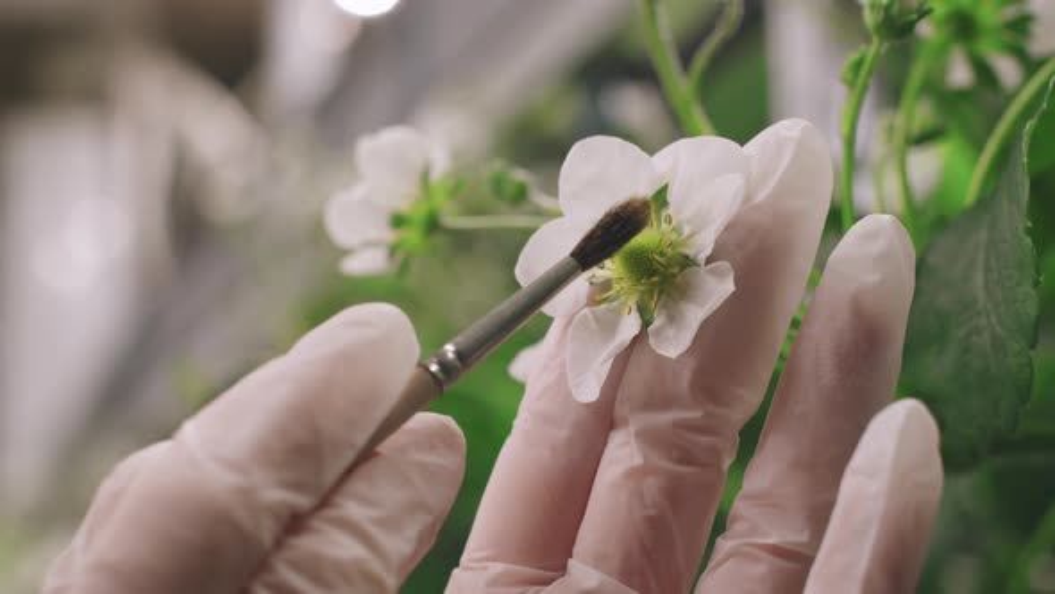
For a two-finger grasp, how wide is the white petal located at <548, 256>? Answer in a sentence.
It's about 1.0 centimeters across.
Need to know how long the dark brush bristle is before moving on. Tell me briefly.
Estimated 1.4 centimeters.
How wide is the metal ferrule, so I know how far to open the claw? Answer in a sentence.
I'd estimate 0.4 centimeters.
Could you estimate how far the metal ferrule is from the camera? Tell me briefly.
Maybe 21.9 centimeters.
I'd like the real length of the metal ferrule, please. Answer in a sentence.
I'd say 2.8 centimeters.
